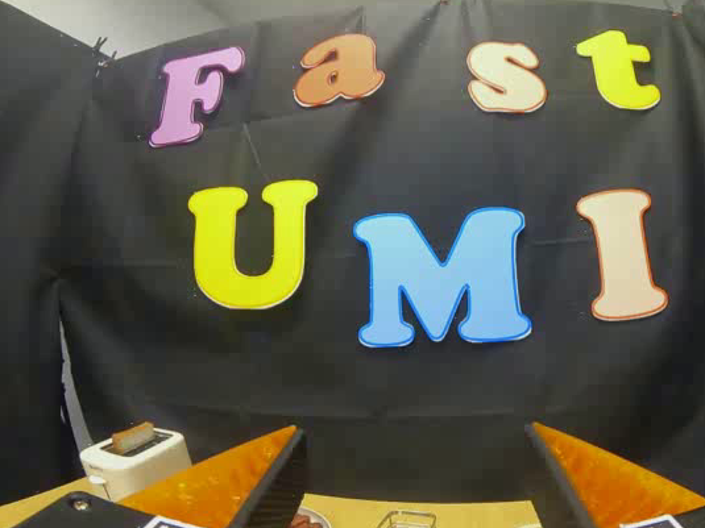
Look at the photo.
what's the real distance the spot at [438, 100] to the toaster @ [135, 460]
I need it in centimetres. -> 100.8
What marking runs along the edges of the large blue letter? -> A darker blue outline
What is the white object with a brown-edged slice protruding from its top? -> It is a toaster holding a slice of bread.
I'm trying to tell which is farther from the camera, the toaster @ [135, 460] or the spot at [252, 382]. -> spot at [252, 382]
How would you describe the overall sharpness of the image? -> Slightly soft, but legible
